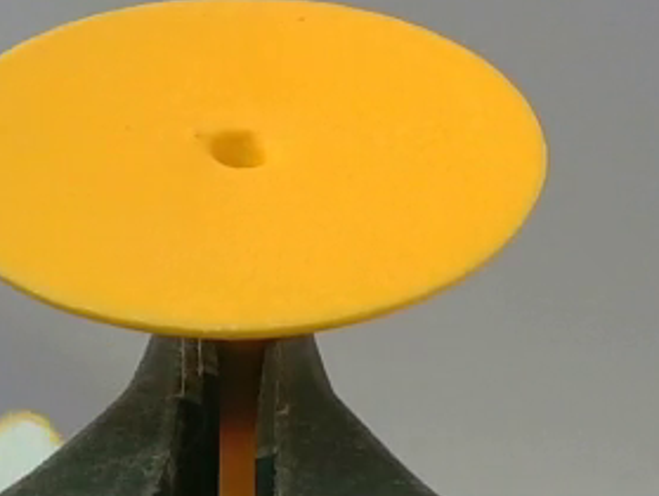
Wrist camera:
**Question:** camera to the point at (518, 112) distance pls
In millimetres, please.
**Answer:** 119 millimetres.

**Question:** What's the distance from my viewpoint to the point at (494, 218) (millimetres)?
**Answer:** 102 millimetres.

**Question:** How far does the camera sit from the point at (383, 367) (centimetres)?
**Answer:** 65.4 centimetres.

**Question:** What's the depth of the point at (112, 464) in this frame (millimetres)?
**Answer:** 86 millimetres.

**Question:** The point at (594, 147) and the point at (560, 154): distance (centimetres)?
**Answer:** 1.8 centimetres.

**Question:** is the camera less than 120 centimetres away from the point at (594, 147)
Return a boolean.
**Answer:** True

